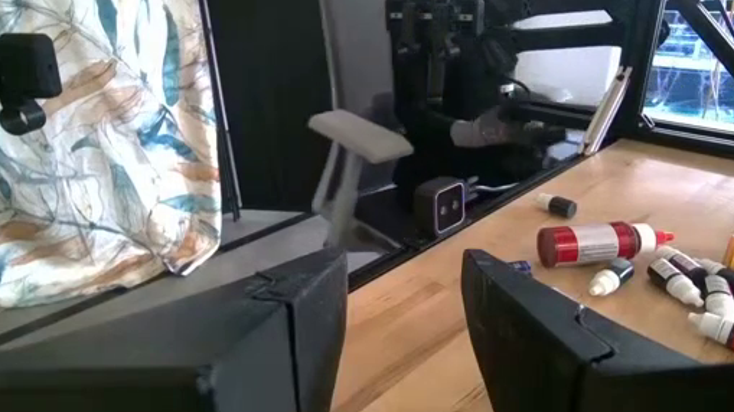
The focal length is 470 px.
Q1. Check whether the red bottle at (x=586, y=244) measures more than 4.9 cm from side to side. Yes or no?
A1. no

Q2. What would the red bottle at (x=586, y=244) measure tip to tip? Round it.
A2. 13 cm

